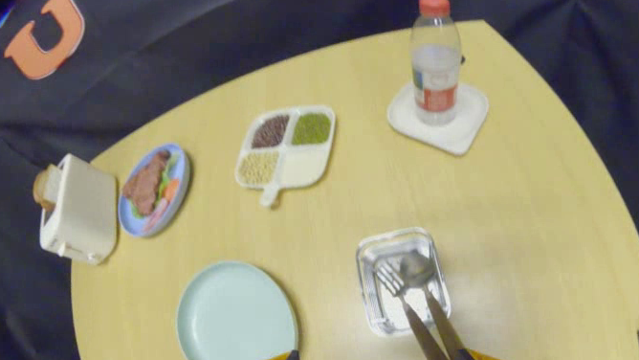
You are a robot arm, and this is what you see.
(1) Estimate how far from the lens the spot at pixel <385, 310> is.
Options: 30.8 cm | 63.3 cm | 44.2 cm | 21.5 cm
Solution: 30.8 cm
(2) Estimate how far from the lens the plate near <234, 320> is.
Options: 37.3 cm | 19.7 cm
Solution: 37.3 cm
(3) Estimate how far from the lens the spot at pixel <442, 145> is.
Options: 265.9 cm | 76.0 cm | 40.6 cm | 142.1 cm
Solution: 40.6 cm
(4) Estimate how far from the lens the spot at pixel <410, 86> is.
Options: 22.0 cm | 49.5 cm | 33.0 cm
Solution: 49.5 cm
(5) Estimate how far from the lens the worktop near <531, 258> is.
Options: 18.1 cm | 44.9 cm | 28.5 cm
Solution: 28.5 cm
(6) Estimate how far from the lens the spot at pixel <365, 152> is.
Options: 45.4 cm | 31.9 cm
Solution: 45.4 cm
